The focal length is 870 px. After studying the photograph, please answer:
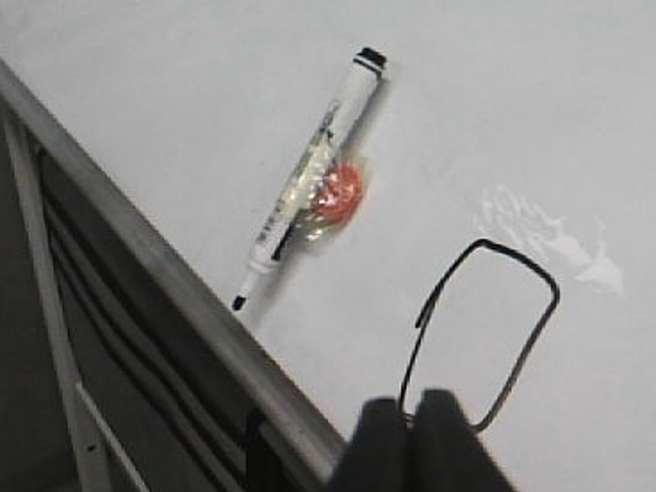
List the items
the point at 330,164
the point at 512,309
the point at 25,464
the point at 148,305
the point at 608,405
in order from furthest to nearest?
the point at 25,464, the point at 148,305, the point at 330,164, the point at 512,309, the point at 608,405

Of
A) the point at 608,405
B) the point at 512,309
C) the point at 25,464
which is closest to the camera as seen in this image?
the point at 608,405

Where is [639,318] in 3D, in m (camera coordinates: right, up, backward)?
(0.109, -0.025, -0.298)

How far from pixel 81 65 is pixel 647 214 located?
1.420 feet

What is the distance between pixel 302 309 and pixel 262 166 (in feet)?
0.283

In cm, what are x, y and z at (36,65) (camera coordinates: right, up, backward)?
(-21.0, 13.2, -65.9)

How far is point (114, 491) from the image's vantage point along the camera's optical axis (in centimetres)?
124.3

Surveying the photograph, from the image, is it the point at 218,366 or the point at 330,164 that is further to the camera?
the point at 218,366

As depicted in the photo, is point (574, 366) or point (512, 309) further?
point (512, 309)

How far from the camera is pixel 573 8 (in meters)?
0.347

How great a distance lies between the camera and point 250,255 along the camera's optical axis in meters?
0.419

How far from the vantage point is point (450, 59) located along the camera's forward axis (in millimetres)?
386

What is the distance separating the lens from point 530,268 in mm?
332

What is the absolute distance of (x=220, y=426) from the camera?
0.587 meters

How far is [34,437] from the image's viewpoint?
1308 millimetres

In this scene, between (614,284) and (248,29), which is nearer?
(614,284)

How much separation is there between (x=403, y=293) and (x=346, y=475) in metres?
0.284

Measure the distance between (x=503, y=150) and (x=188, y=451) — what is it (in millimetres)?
423

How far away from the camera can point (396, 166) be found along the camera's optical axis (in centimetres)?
39.4

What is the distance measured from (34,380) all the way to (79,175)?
756 mm

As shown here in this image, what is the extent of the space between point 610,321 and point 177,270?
0.255 meters

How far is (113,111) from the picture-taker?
57.2cm

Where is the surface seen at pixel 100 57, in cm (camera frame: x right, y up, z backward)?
(-15.0, 12.5, -59.8)
